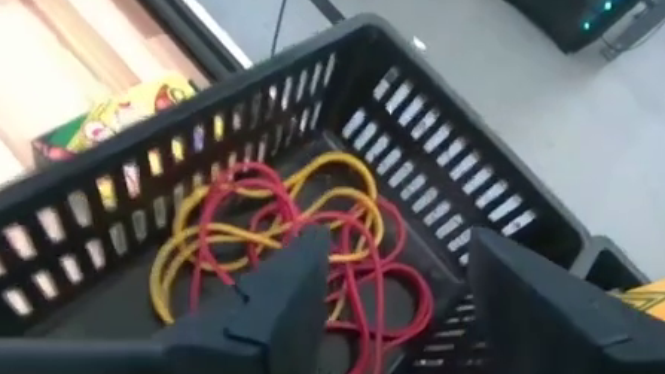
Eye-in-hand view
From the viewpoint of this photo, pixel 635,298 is 134 mm away.
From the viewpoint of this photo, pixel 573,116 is 1881 mm away.
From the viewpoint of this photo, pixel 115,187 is 125 mm away.
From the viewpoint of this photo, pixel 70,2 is 347 mm away.
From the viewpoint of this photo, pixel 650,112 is 2104 mm away.
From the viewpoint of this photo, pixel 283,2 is 1603 mm away.
